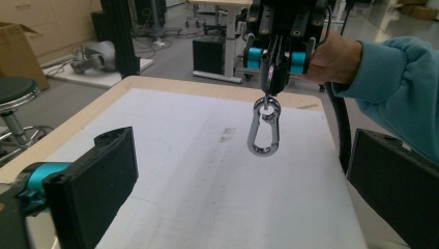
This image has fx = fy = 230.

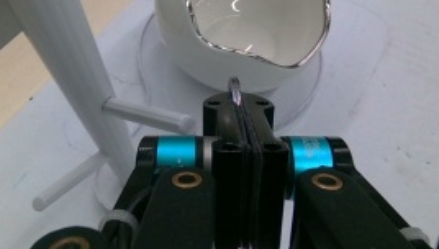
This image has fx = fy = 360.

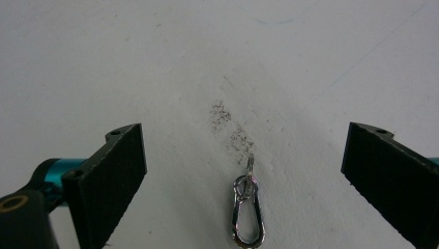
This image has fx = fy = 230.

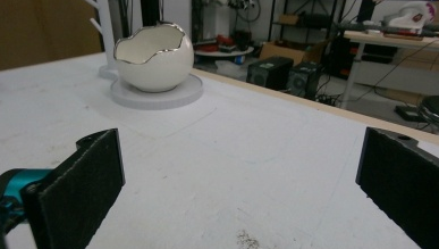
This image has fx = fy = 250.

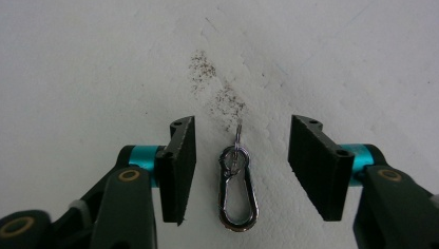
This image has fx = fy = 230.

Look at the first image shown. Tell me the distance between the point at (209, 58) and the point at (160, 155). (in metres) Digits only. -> 1.99
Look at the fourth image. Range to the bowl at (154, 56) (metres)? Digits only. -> 0.36
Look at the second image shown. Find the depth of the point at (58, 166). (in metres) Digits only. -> 0.28
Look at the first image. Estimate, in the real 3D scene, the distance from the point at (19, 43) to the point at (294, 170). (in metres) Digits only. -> 2.22
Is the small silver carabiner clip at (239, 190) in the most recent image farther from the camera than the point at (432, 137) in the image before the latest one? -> no
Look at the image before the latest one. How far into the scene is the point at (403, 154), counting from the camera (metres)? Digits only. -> 0.08
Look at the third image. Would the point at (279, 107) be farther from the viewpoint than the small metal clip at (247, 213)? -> yes
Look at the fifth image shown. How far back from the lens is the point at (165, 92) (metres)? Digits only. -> 0.14
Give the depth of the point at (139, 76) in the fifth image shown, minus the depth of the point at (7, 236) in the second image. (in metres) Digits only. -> -0.11
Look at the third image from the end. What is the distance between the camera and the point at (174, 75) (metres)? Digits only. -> 0.20
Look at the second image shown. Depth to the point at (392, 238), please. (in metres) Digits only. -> 0.06
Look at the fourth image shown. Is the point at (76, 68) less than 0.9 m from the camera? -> yes
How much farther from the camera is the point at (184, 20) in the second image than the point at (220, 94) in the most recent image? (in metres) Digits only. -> 0.08
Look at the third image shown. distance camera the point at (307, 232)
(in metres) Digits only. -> 0.16
